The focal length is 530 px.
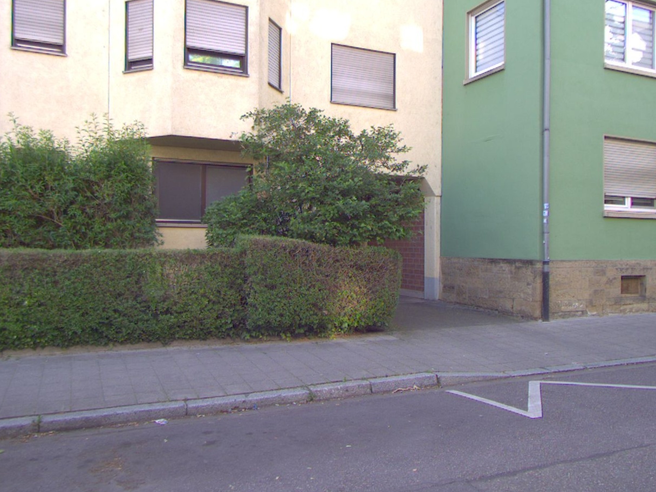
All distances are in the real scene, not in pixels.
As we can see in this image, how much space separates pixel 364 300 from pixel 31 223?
5191mm

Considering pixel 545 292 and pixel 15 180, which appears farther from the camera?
pixel 545 292

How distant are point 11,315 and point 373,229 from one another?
5190mm

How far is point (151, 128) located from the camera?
942cm

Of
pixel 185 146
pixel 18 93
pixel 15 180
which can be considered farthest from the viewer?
pixel 185 146

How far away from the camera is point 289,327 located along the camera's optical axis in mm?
8205

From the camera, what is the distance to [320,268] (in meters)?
7.98

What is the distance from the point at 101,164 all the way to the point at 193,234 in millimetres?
2926

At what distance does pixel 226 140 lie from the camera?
10.3m

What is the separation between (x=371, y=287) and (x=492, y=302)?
13.7 ft

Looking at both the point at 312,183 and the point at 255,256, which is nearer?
the point at 255,256

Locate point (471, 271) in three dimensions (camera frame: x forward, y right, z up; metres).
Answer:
(12.03, 3.18, -0.55)

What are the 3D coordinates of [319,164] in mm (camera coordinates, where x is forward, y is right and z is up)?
(8590, -156, 1275)

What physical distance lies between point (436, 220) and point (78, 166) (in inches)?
329

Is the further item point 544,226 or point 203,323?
point 544,226

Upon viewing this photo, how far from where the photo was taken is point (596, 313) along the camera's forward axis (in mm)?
10760

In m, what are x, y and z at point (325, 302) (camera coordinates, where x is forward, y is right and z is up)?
(8.03, -0.04, -0.83)

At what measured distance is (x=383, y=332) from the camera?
8.62m

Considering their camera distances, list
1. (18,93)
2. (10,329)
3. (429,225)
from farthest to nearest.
(429,225)
(18,93)
(10,329)

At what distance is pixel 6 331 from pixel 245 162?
5.75 metres

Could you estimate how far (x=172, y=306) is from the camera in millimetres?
7316

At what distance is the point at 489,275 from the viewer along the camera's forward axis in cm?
1154

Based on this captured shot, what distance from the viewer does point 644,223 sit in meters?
12.0
